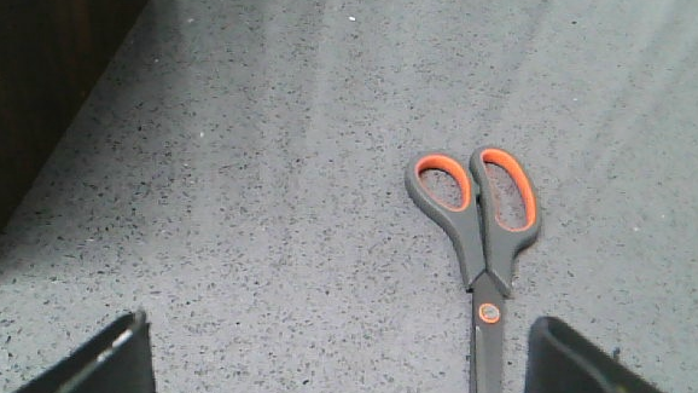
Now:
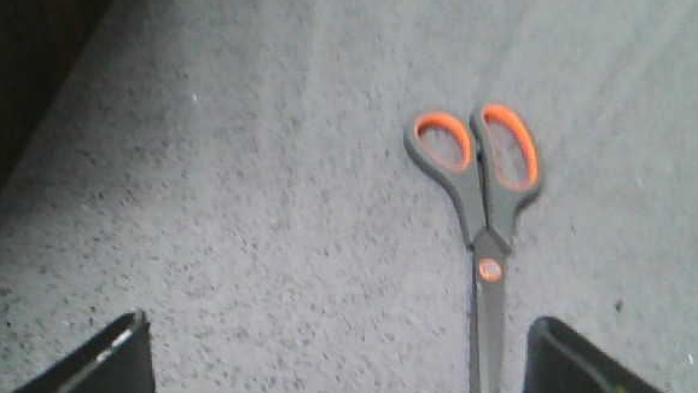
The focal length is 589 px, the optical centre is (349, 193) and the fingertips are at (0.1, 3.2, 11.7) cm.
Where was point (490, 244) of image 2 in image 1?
[489, 287]
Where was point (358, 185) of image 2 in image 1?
[359, 224]
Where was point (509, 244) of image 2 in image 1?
[507, 288]
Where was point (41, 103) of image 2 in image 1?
[53, 137]
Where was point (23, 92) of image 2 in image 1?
[37, 126]
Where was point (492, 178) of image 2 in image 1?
[491, 221]
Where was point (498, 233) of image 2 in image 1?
[497, 277]
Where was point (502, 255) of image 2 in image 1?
[502, 299]
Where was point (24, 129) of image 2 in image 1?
[36, 162]
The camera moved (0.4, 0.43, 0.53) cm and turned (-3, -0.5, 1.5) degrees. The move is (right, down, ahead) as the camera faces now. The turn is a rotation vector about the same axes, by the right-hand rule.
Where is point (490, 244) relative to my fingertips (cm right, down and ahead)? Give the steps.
In image 1: (489, 287)
Lens distortion: small
Without the rotation = (489, 287) rotated by (3, 0.5, -1.5) degrees = (495, 252)
Parallax in y = 252 - 244 = 8 px, too small to triangulate
Estimated depth ≈ 30.0 cm
Right of the camera = (x - centre x) × depth / focal length = (490 - 349) × 30.0 / 589 = 7.2 cm
Down from the camera = (y - centre y) × depth / focal length = (244 - 193) × 30.0 / 589 = 2.6 cm
From the fingertips = (right, down, depth) - fingertips = (7.2, 2.6, 30.0) - (0.1, 3.2, 11.7) = (7.1, -0.6, 18.3) cm
Between the fingers? no
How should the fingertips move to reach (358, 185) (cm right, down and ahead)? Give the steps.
In image 1: (359, 224)
Lens distortion: small
Without the rotation = (359, 224) rotated by (3, 0.5, -1.5) degrees = (365, 193)
Parallax in y = 193 - 185 = 8 px, too small to triangulate
Estimated depth ≈ 32.0 cm
Right of the camera = (x - centre x) × depth / focal length = (358 - 349) × 32.0 / 589 = 0.5 cm
Down from the camera = (y - centre y) × depth / focal length = (185 - 193) × 32.0 / 589 = -0.4 cm
From the fingertips = (right, down, depth) - fingertips = (0.5, -0.4, 32.0) - (0.1, 3.2, 11.7) = (0.4, -3.6, 20.3) cm
Between the fingers? no
